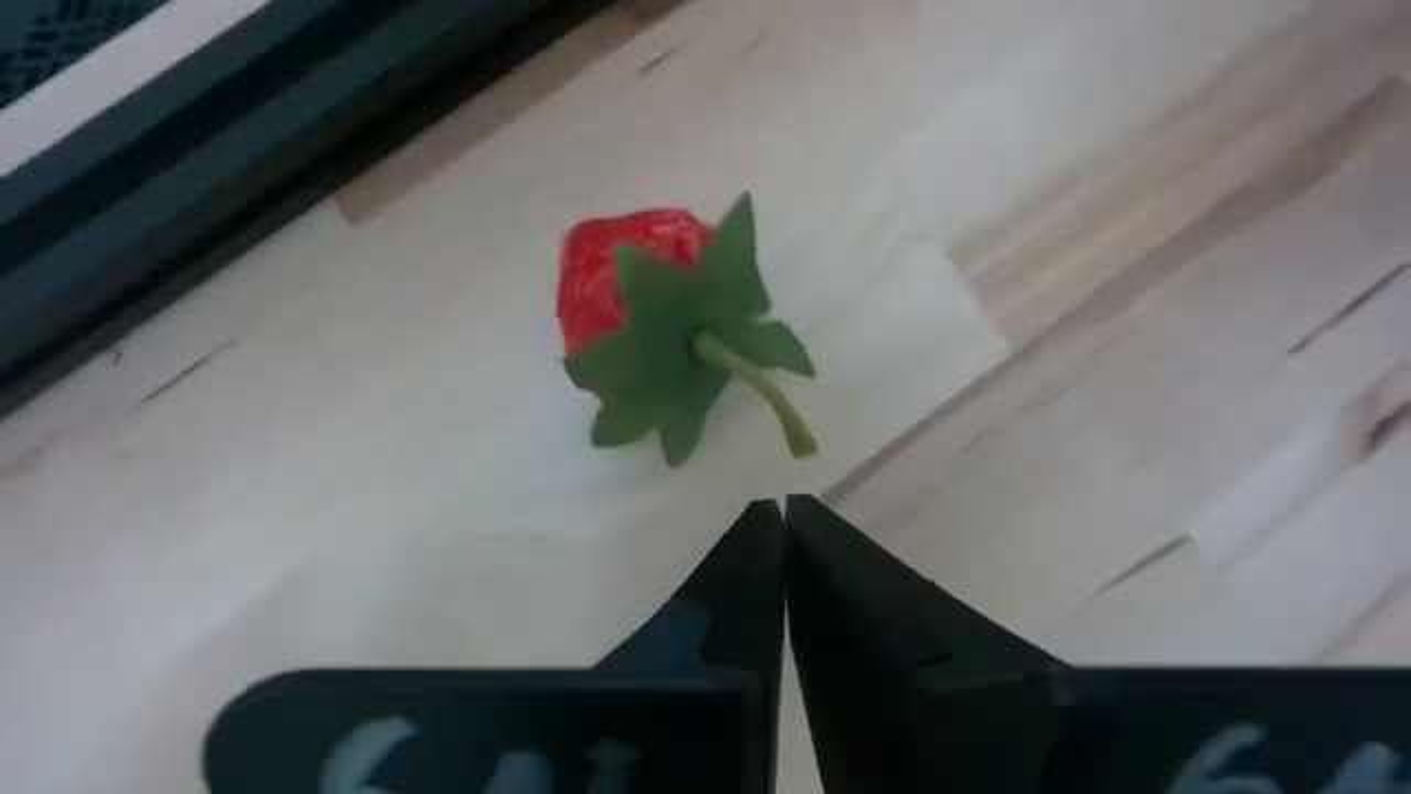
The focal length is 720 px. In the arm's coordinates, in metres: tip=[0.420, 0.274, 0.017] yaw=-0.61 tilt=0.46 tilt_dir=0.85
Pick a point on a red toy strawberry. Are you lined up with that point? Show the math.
Red toy strawberry: at (664, 298)
Spot straight below the gripper: (765, 523)
Error right in the image: about -0.017 m
Error up in the image: about 0.032 m
Image right, in the arm's axes = (cos(yaw), sin(yaw)) = (cos(-0.61), sin(-0.61)) = (0.820, -0.573)
Image up, in the arm's axes = (-sin(yaw), cos(yaw)) = (0.573, 0.820)
Move = error right * image right + error up * image up = -0.017 * (0.820, -0.573) + 0.032 * (0.573, 0.820) = (0.004, 0.036) m
New position = tip + move = (0.420, 0.274) + (0.004, 0.036) = (0.424, 0.310) m
Length of the move = sqrt(0.004^2 + 0.036^2) = 0.036 m
Lined up (within 0.02 m)? 0.036 >= 0.02, so no
